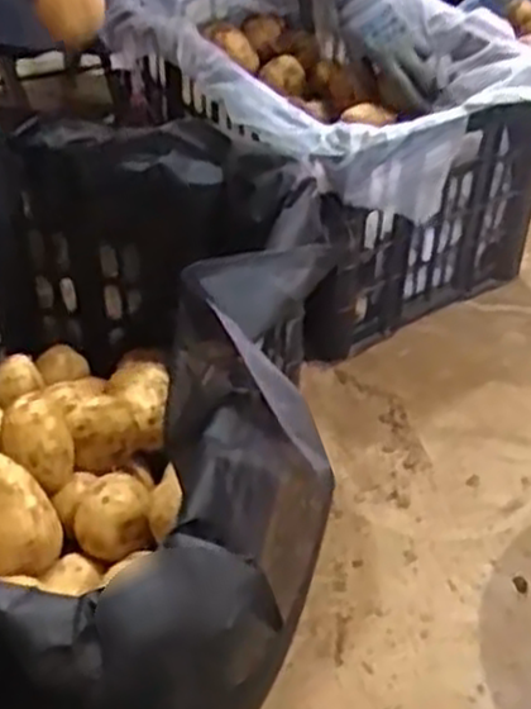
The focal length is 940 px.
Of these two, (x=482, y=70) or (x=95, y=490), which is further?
(x=482, y=70)

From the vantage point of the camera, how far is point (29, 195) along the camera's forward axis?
95.7 cm

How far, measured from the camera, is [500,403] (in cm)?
105.5

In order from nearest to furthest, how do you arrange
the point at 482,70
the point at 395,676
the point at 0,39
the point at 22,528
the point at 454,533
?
the point at 22,528 < the point at 395,676 < the point at 454,533 < the point at 482,70 < the point at 0,39

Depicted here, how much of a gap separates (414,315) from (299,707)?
53.5 cm

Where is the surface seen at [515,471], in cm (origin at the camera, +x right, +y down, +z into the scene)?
(26.4, 12.4, 98.1)

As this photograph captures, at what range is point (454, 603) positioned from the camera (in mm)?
858

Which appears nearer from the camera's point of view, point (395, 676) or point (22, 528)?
point (22, 528)

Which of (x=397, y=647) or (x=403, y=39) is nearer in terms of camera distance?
(x=397, y=647)

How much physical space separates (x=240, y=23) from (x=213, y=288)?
28.38 inches

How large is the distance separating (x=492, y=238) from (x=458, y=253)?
5.3cm

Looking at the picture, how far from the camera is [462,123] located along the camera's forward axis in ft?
3.303

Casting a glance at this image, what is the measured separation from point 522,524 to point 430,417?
0.167 meters

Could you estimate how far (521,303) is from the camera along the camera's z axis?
1175mm

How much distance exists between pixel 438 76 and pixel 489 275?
260mm

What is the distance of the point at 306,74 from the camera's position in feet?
4.418

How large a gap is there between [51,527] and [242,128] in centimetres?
47.4

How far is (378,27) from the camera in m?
1.192

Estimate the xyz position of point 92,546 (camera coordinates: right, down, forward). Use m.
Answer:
(-0.136, 0.151, 0.752)

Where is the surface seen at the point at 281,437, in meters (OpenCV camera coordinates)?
(0.011, 0.055, 0.621)

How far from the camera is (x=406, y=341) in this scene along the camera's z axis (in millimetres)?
1133

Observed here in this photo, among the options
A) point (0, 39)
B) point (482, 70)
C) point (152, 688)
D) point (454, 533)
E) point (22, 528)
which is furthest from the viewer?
point (0, 39)

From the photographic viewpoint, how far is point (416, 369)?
1095 millimetres
